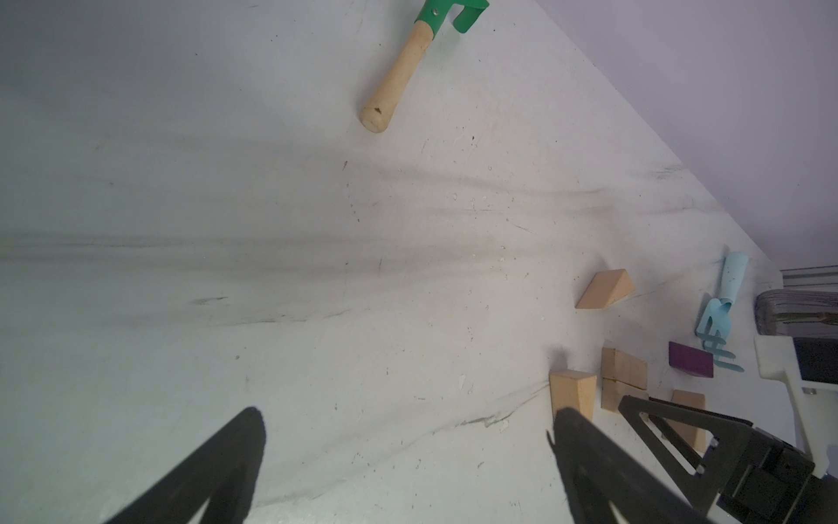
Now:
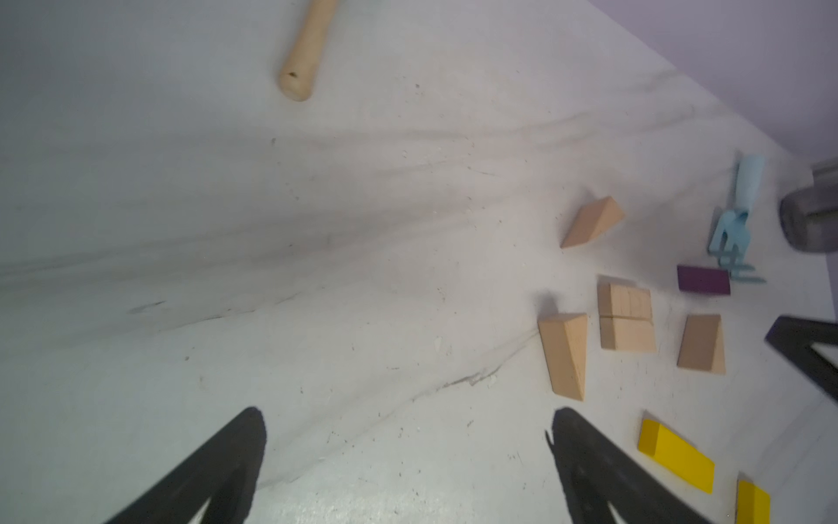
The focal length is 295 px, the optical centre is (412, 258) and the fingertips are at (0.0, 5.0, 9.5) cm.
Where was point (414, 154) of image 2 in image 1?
[463, 198]
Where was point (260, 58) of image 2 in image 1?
[344, 88]
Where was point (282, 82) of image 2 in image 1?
[365, 114]
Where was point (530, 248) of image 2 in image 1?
[549, 303]
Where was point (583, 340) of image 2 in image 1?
[592, 399]
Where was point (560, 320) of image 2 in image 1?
[572, 377]
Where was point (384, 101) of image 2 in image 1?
[444, 145]
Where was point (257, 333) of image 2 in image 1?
[304, 343]
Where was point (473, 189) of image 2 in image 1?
[508, 240]
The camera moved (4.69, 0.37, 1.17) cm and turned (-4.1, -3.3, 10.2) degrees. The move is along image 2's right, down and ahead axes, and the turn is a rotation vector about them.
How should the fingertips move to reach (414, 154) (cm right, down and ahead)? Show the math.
In image 1: (463, 198)
Lens distortion: small
Without the rotation = (463, 198) rotated by (4.1, 3.3, -10.2) degrees = (468, 165)
Shift in x = 468 − 414 = 54 px
Pixels from centre = 468 − 412 = 56 px
Depth = (focal length × move right − pixels from centre × move ahead) ÷ shift = (295 × 4.69 − 56 × 1.17) ÷ 54 = (1383.55 − 65.52) ÷ 54 = 1318.03 ÷ 54 = 24.4 cm
Right of the camera ≈ 0.2 cm
Down from the camera ≈ -8.0 cm
Offset = (right, down, depth) − fingertips = (0.2, -8.0, 24.4) − (0.0, 5.0, 9.5) = (0.2, -13.0, 14.9) cm
Between the fingers? no
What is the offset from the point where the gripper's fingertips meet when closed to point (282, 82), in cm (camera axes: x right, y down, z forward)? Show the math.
In image 1: (365, 114)
Lens distortion: small
Without the rotation = (365, 114) rotated by (4.1, 3.3, -10.2) degrees = (354, 98)
Shift in x = 354 − 282 = 72 px
Pixels from centre = 354 − 412 = -58 px
Depth = (focal length × move right − pixels from centre × move ahead) ÷ shift = (295 × 4.69 − (-58) × 1.17) ÷ 72 = (1383.55 − (-67.86)) ÷ 72 = 1451.41 ÷ 72 = 20.2 cm
Right of the camera ≈ -8.8 cm
Down from the camera ≈ -11.3 cm
Offset = (right, down, depth) − fingertips = (-8.8, -11.3, 20.2) − (0.0, 5.0, 9.5) = (-8.8, -16.3, 10.7) cm
Between the fingers? no
